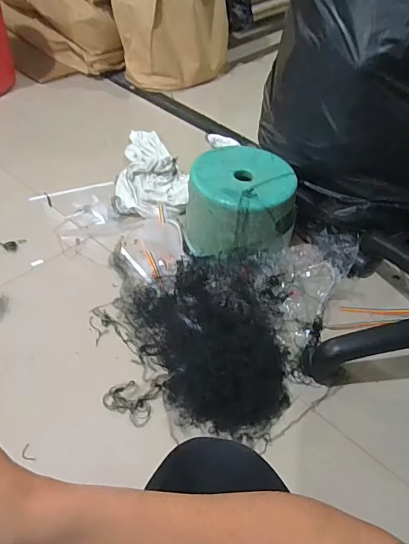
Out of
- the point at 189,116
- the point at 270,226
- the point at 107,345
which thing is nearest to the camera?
the point at 107,345

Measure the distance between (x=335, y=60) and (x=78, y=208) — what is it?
25.77 inches

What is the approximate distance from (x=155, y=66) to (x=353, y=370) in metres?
1.201

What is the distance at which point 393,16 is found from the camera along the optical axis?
80.5cm

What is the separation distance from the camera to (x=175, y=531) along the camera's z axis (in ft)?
0.893

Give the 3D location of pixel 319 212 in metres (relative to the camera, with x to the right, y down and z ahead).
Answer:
(0.278, -0.139, 1.035)

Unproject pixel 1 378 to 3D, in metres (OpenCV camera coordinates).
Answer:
(-0.352, 0.188, 0.743)

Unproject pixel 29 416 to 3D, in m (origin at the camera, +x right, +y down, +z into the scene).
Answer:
(-0.291, 0.242, 0.702)

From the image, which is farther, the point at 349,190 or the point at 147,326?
the point at 349,190

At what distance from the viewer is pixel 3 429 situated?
672 millimetres

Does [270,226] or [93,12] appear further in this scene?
[93,12]

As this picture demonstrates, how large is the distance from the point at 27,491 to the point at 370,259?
0.898 meters

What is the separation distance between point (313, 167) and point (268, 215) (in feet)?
0.691

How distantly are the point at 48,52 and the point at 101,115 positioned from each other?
0.979 ft

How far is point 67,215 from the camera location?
1.064 meters

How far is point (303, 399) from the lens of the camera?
0.752 metres

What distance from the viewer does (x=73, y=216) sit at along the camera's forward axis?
106.1cm

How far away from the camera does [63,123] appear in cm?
152.0

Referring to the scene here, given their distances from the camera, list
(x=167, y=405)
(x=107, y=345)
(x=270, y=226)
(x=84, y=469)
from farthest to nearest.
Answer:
(x=270, y=226)
(x=107, y=345)
(x=167, y=405)
(x=84, y=469)

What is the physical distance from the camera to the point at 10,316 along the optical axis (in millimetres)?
846

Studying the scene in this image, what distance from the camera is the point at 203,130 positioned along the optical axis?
134.8 cm

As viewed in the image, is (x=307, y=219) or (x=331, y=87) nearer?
(x=331, y=87)

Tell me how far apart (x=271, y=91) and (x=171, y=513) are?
99.0 centimetres
